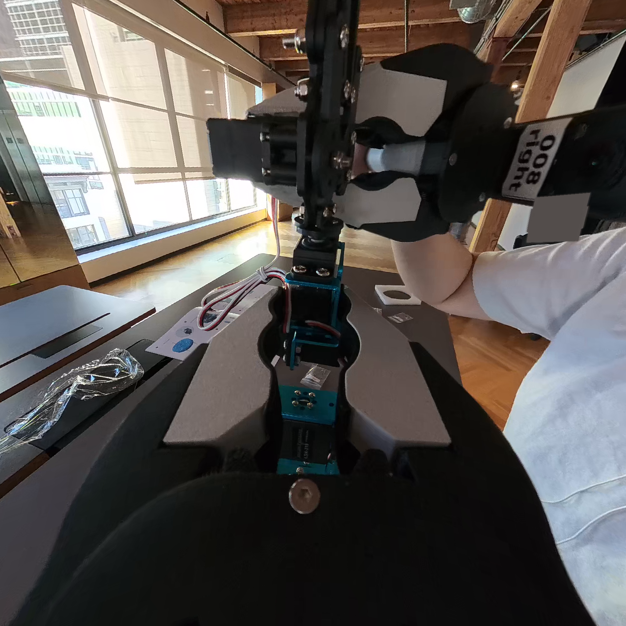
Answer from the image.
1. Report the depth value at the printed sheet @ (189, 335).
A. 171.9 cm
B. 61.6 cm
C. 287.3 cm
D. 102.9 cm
B. 61.6 cm
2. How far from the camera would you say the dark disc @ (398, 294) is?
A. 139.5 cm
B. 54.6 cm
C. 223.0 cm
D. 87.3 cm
D. 87.3 cm
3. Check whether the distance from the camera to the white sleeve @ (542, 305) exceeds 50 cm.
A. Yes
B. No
B. No
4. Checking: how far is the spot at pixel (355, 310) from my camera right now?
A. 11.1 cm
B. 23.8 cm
A. 11.1 cm
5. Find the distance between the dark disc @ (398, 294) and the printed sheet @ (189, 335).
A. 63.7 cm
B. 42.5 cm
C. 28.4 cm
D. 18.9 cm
A. 63.7 cm
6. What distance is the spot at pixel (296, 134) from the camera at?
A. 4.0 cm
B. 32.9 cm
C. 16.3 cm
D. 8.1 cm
D. 8.1 cm
